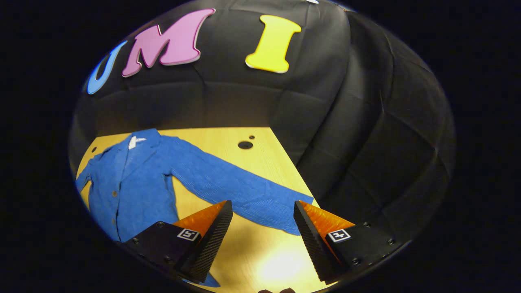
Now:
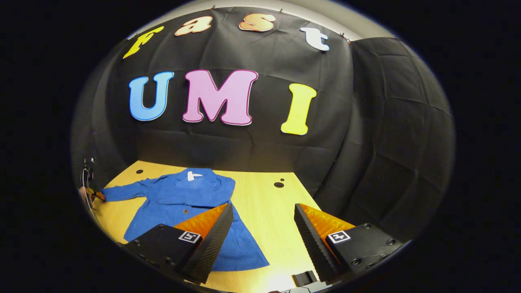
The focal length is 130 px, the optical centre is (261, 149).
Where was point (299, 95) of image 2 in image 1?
[275, 26]
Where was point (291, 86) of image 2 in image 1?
[263, 17]
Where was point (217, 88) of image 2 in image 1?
[161, 34]
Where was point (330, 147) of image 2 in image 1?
[321, 97]
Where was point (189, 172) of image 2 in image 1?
[133, 138]
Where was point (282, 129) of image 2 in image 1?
[248, 62]
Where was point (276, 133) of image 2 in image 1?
[239, 69]
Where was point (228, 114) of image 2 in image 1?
[170, 54]
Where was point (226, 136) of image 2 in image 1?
[168, 81]
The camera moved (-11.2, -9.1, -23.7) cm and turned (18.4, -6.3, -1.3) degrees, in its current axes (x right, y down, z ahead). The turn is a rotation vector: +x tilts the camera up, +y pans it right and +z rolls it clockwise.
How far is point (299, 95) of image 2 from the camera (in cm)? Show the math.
Match in image 1: (275, 26)
Lens distortion: too large to triangulate
Depth ≈ 64.5 cm
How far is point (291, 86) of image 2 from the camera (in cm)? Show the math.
Match in image 1: (263, 17)
Lens distortion: too large to triangulate
Depth ≈ 61.5 cm
